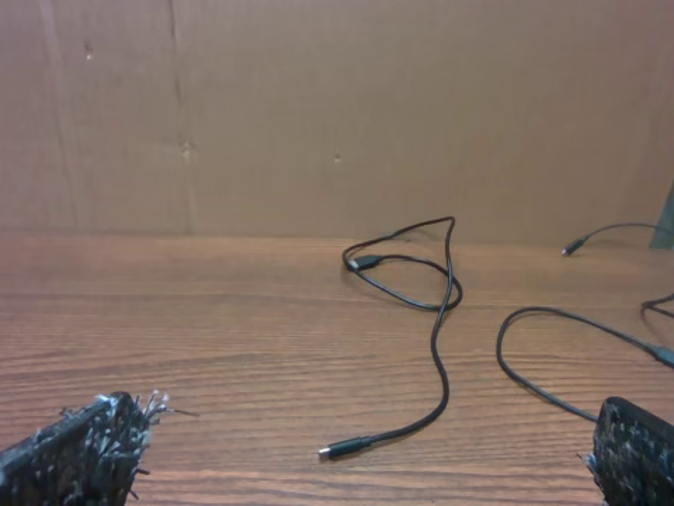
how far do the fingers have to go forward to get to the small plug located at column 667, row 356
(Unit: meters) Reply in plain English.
Measured along the approach axis, the fingertips are short of the small plug located at column 667, row 356 by 0.28 meters.
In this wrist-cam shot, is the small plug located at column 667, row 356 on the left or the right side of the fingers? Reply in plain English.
With respect to the fingers, the small plug located at column 667, row 356 is located on the right.
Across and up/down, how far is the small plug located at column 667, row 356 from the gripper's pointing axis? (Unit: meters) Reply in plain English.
To line the gripper up with the small plug located at column 667, row 356 in its own frame, it should move 0.27 meters right and 0.20 meters down.
